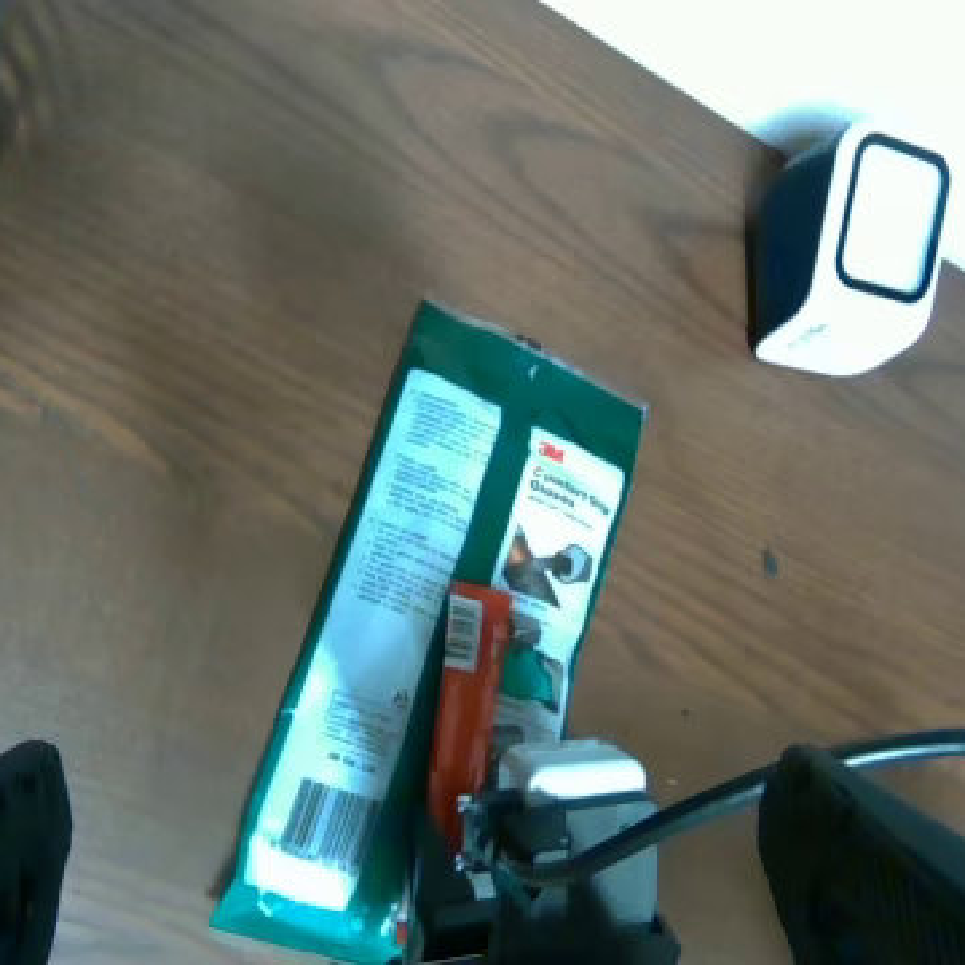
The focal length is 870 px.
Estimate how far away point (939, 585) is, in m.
0.541
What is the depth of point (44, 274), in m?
0.378
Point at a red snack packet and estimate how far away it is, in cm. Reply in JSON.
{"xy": [475, 625], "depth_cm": 39.9}
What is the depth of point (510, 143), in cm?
48.3
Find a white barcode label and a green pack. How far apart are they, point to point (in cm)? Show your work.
White barcode label: pixel (333, 816), depth: about 36.7 cm
Green pack: pixel (505, 443), depth: about 43.5 cm
Offset in the image plane: about 17.9 cm
Depth offset = 43.5 - 36.7 = 6.8 cm
Straight-line distance = sqrt(offset in the image plane^2 + depth offset^2) = sqrt(17.9^2 + 6.8^2) = 19.1 cm
